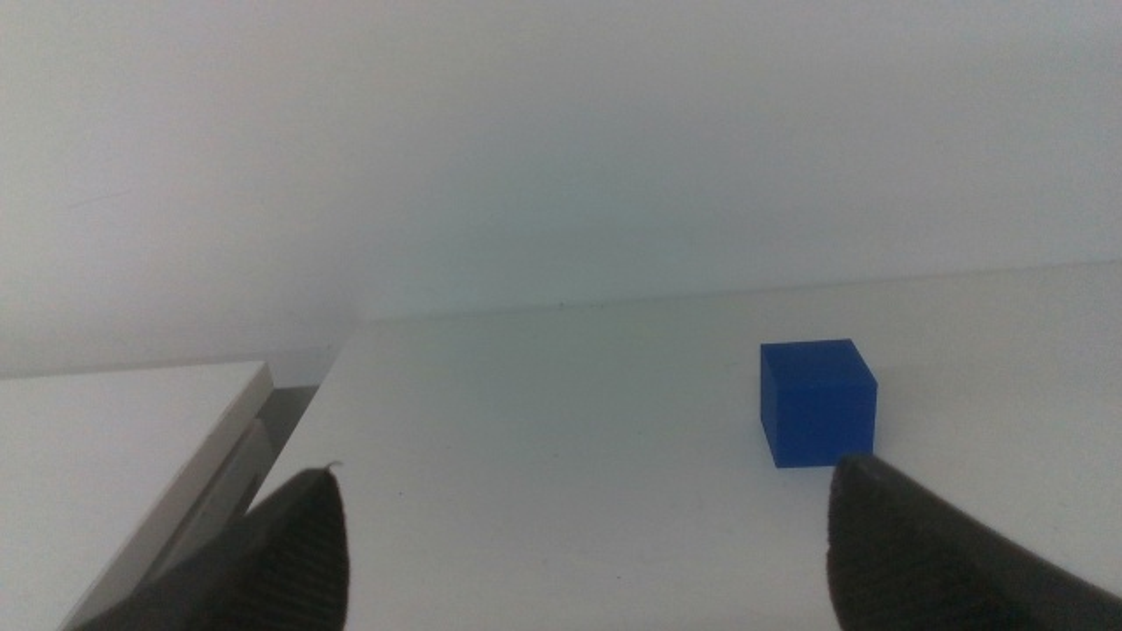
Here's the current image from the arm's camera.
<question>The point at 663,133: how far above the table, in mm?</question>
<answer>133 mm</answer>
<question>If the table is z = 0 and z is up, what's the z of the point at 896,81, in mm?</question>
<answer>153 mm</answer>
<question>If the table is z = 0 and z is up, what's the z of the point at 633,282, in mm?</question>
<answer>16 mm</answer>
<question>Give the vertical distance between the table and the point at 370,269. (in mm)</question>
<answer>46 mm</answer>
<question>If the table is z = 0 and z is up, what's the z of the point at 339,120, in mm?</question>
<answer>164 mm</answer>
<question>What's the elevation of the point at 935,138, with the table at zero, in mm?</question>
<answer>110 mm</answer>
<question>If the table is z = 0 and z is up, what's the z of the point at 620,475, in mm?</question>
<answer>0 mm</answer>
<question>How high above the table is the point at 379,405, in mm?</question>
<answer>0 mm</answer>
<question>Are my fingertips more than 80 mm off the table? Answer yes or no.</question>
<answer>yes</answer>
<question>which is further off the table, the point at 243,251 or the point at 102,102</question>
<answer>the point at 102,102</answer>
